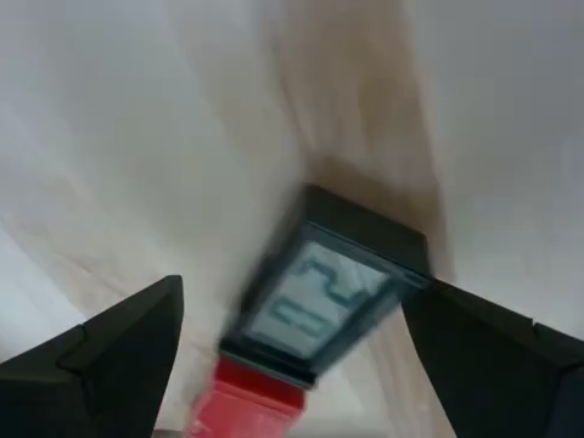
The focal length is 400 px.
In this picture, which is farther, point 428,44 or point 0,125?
point 0,125

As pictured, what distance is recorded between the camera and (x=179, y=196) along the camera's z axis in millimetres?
111

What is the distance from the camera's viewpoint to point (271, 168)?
0.102m

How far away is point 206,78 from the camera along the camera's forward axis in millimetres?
89

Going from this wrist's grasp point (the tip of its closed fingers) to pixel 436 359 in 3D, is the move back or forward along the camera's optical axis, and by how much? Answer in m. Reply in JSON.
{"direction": "back", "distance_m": 0.017}

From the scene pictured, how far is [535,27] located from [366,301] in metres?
0.068

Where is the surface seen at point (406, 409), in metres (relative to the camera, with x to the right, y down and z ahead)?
(0.048, 0.080, 0.168)

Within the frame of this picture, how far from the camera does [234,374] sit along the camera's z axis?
12.6 centimetres

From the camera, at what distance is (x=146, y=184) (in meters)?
0.109

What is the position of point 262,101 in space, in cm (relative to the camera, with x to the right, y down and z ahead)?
(-0.7, -2.7, 9.1)

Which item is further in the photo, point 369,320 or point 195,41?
point 369,320

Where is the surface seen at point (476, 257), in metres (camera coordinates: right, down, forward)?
(0.051, 0.011, 0.114)

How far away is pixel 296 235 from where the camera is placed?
0.314 ft

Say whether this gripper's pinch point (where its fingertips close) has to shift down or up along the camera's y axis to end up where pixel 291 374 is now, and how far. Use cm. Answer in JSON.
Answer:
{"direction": "down", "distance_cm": 2.9}

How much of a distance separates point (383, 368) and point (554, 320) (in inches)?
2.29

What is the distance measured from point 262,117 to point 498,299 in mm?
90

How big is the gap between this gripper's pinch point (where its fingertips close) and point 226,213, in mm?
30

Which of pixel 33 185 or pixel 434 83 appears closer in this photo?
pixel 434 83

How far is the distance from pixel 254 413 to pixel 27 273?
0.099 m

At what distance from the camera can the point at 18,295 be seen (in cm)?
15.0

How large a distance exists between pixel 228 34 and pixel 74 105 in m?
0.045

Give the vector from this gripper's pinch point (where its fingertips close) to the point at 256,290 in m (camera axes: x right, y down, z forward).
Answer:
(-0.014, 0.003, 0.017)

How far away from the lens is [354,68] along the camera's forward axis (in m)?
0.085

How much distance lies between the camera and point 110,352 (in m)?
0.063
